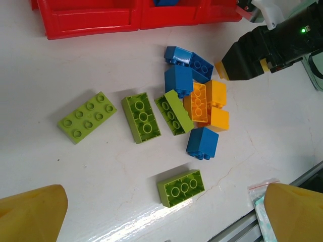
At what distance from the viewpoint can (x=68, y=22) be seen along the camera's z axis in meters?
0.220

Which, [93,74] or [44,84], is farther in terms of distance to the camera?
[93,74]

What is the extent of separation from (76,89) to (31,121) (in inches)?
2.47

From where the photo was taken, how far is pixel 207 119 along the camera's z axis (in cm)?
31.1

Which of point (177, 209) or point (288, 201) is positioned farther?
point (177, 209)

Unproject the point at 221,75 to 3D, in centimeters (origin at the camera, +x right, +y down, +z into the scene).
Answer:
(10.5, -8.0, 34.9)

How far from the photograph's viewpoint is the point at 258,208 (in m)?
0.358

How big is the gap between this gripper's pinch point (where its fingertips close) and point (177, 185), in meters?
0.192

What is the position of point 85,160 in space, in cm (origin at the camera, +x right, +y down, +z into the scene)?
(-9.2, 4.8, 23.9)

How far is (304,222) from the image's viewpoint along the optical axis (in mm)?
69

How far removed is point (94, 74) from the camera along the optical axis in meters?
0.264

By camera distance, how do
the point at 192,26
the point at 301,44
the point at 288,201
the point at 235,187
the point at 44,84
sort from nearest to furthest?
the point at 288,201, the point at 44,84, the point at 301,44, the point at 235,187, the point at 192,26

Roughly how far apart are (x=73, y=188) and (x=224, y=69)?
28.5cm

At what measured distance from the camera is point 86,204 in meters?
0.230

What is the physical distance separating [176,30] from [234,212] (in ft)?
1.094

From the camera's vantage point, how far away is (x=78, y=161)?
23.5 cm

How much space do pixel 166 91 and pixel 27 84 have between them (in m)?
0.182

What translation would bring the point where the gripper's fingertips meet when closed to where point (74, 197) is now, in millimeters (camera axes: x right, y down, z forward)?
(-101, 53, 133)

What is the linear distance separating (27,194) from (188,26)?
366mm

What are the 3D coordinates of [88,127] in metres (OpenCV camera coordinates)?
(-0.085, 0.008, 0.229)

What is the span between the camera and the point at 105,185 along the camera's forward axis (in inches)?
9.62

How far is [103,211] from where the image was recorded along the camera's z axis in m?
0.238

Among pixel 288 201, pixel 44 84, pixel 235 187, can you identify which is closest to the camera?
pixel 288 201

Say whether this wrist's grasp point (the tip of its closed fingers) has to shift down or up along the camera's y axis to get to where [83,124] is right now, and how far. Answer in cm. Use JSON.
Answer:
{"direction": "up", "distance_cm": 3.0}

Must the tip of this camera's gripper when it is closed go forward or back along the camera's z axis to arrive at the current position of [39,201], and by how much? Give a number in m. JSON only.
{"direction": "back", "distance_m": 0.017}

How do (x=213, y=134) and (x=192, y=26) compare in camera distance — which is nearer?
(x=213, y=134)

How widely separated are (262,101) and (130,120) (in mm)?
317
